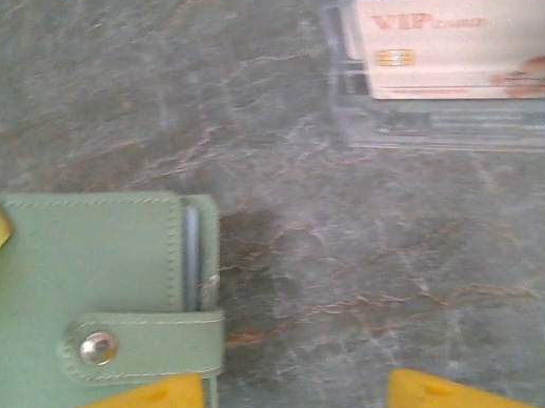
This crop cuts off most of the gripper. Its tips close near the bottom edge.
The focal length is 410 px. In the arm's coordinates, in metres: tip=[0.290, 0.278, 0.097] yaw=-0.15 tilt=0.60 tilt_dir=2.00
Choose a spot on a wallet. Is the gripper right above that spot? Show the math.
Wallet: pixel (92, 306)
Where the gripper would land: (361, 326)
Gap right in the image ≈ -0.075 m
Gap up in the image ≈ 0.014 m
Image right, in the arm's axes = (cos(yaw), sin(yaw)) = (cos(-0.15), sin(-0.15)) = (0.989, -0.149)
Image up, in the arm's axes = (-sin(yaw), cos(yaw)) = (0.149, 0.989)
Move = gap right × image right + gap up × image up = -0.075 × (0.989, -0.149) + 0.014 × (0.149, 0.989) = (-0.072, 0.025) m
New position = tip + move = (0.290, 0.278) + (-0.072, 0.025) = (0.218, 0.303) m
Length of the move = √((-0.072)² + 0.025²) = 0.076 m
Lined up (within 0.02 m)? 0.076 ≥ 0.02, so no
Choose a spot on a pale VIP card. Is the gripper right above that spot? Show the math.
Pale VIP card: pixel (517, 40)
Where the gripper would land: (361, 326)
Gap right in the image ≈ 0.055 m
Gap up in the image ≈ 0.093 m
Image right, in the arm's axes = (cos(yaw), sin(yaw)) = (cos(-0.15), sin(-0.15)) = (0.989, -0.149)
Image up, in the arm's axes = (-sin(yaw), cos(yaw)) = (0.149, 0.989)
Move = gap right × image right + gap up × image up = 0.055 × (0.989, -0.149) + 0.093 × (0.149, 0.989) = (0.068, 0.084) m
New position = tip + move = (0.290, 0.278) + (0.068, 0.084) = (0.358, 0.362) m
Length of the move = √(0.068² + 0.084²) = 0.108 m
Lined up (within 0.02 m)? 0.108 ≥ 0.02, so no
